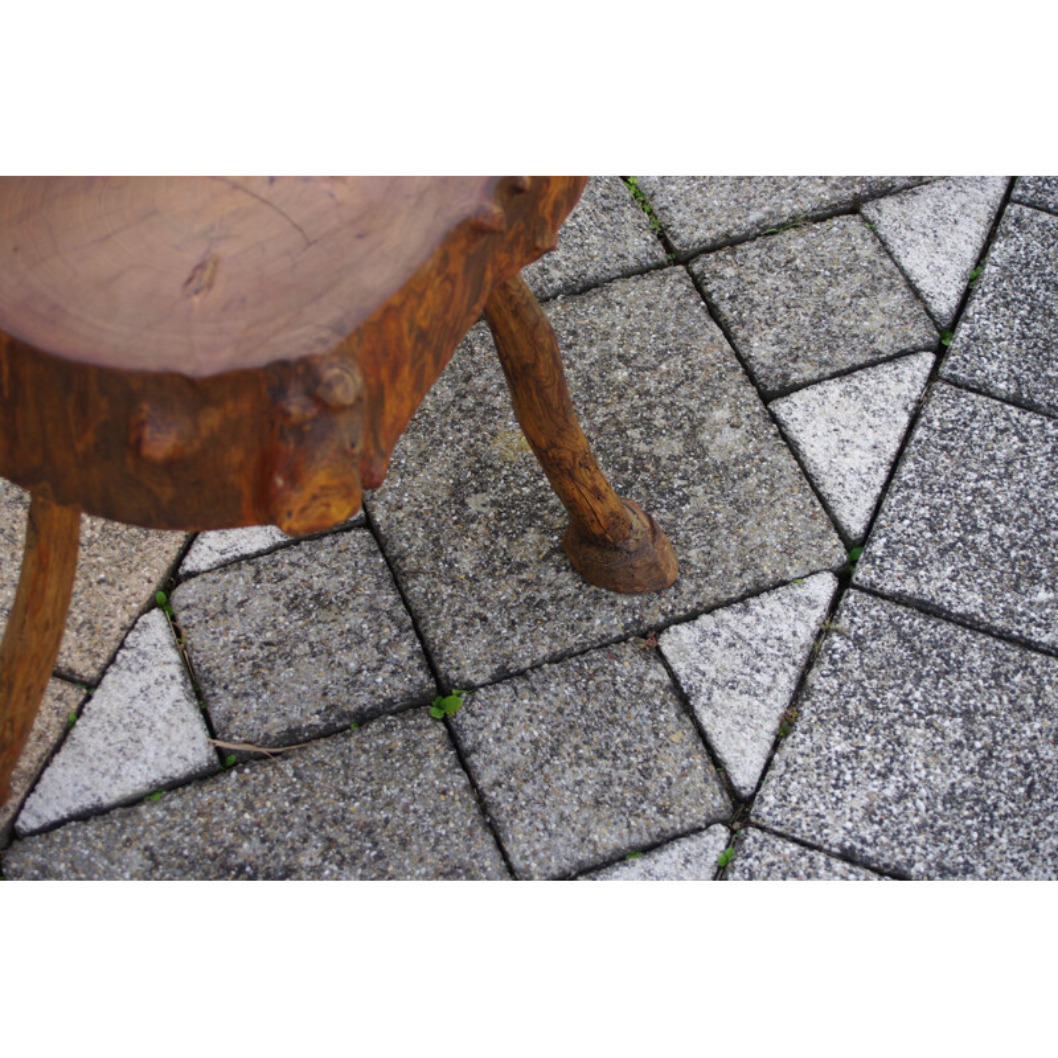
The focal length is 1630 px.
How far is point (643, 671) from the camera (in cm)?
111.4
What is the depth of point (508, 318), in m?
1.007
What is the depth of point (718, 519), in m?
1.174
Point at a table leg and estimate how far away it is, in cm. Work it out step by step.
Pixel: (570, 458)
Opposite edges: (496, 288), (639, 590)
Apparent size = sqrt((639 - 496)^2 + (590 - 288)^2) = 334 px
Physical size ≈ 22.1 cm
Depth = focal length * physical size / apparent size = 1630 * 22.1 / 334 = 107.9 cm
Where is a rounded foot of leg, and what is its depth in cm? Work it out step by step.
Pixel: (624, 557)
Opposite edges: (562, 548), (676, 561)
Apparent size = sqrt((676 - 562)^2 + (561 - 548)^2) = 115 px
Physical size ≈ 7.9 cm
Depth = focal length * physical size / apparent size = 1630 * 7.9 / 115 = 112.0 cm
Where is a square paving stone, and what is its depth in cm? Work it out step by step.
Pixel: (648, 455)
Opposite edges: (394, 570), (763, 411)
Apparent size = sqrt((763 - 394)^2 + (570 - 411)^2) = 402 px
Physical size ≈ 29.2 cm
Depth = focal length * physical size / apparent size = 1630 * 29.2 / 402 = 118.4 cm
